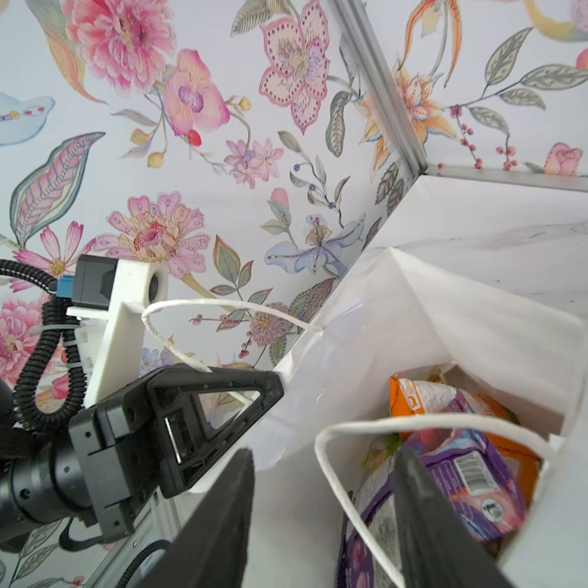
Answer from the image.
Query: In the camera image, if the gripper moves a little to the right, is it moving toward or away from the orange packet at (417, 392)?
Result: toward
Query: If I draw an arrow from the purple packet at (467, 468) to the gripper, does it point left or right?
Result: left
